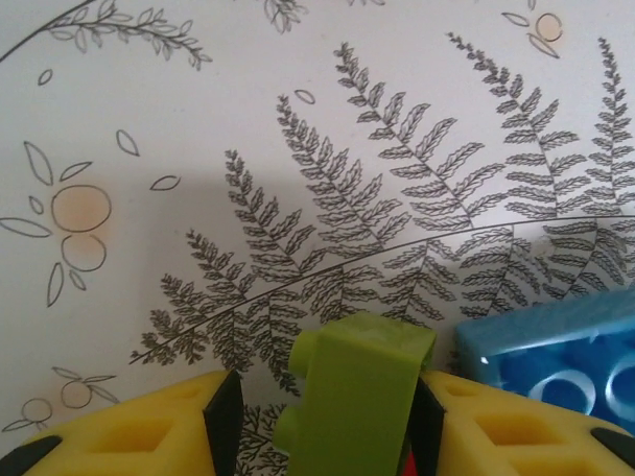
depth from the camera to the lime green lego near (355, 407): 7.8 cm
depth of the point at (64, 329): 9.3 cm
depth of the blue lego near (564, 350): 9.1 cm
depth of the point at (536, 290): 11.0 cm
